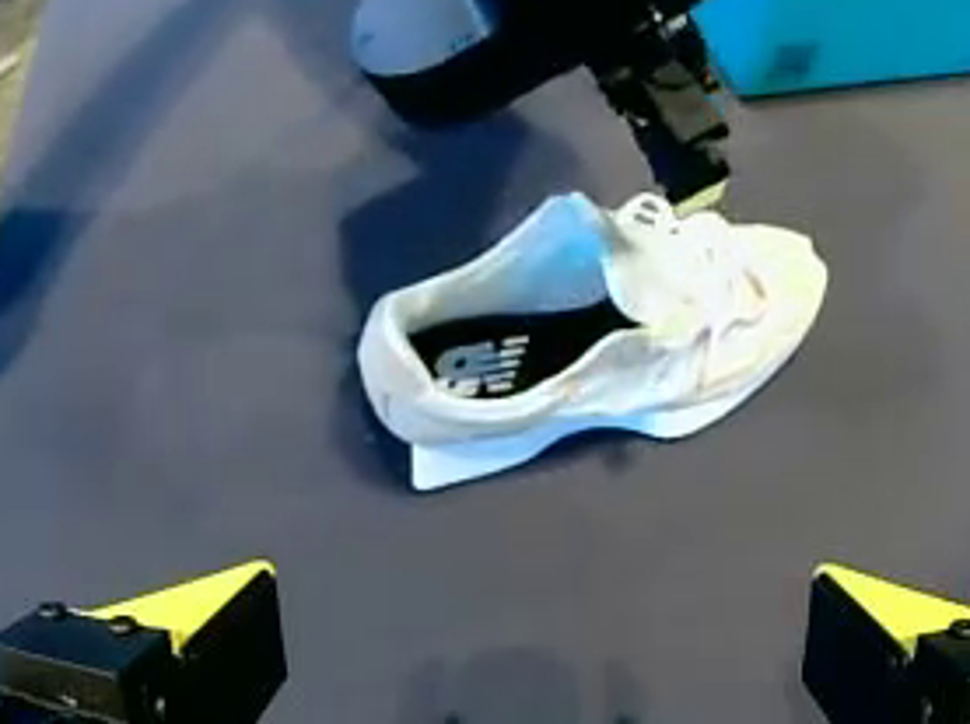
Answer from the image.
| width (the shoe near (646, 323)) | 0.126 meters. |
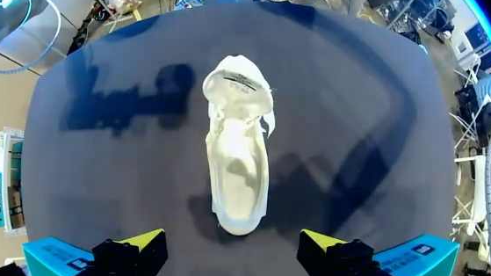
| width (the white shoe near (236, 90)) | 0.070 meters. |
